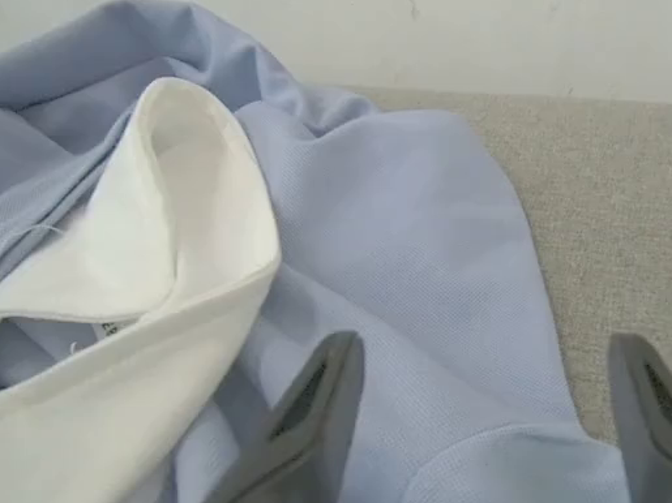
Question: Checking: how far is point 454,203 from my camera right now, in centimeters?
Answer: roughly 23.2 centimeters

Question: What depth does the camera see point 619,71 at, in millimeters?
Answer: roughly 446 millimeters

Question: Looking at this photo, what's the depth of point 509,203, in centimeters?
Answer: roughly 24.2 centimeters

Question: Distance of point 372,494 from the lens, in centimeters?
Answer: roughly 14.9 centimeters

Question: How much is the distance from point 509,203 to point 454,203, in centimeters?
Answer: roughly 2.6 centimeters

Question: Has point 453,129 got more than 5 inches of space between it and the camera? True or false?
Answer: true

